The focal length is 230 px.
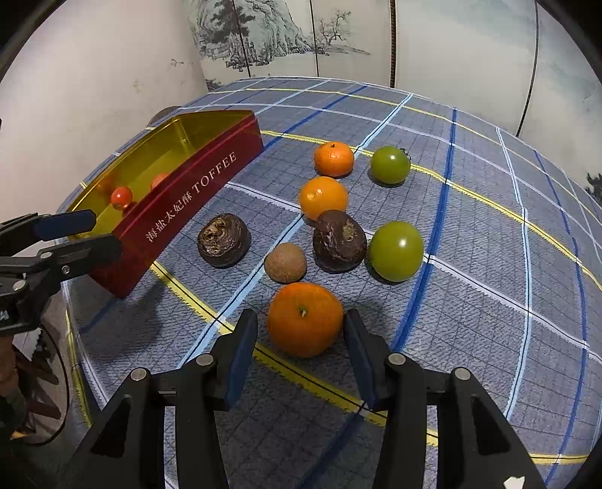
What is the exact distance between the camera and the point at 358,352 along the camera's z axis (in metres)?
0.09

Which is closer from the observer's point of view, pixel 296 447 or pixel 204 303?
pixel 296 447

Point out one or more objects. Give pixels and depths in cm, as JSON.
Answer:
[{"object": "bench", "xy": [489, 263], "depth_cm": 13.9}, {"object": "small brown fruit", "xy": [285, 262], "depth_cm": 13.6}, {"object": "orange mandarin", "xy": [305, 320], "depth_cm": 10.4}]

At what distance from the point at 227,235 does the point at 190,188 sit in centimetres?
7.5

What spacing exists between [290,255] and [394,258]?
0.198ft

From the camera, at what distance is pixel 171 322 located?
14.2 cm

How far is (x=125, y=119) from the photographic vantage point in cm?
104.2

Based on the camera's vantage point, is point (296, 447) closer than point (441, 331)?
Yes

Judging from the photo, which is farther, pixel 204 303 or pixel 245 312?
pixel 204 303

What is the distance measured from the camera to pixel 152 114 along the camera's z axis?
1.19 metres

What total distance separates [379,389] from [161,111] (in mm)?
1852

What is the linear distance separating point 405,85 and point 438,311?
85.1 cm

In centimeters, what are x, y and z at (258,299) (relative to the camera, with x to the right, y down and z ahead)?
(-2.6, 2.9, 14.7)

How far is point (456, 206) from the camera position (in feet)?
0.57

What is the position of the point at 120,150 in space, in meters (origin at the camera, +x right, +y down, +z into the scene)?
(-0.434, -0.255, 0.393)

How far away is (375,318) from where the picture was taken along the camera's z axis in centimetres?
13.0

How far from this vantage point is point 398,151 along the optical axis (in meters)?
0.17

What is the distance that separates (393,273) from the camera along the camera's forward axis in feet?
0.42
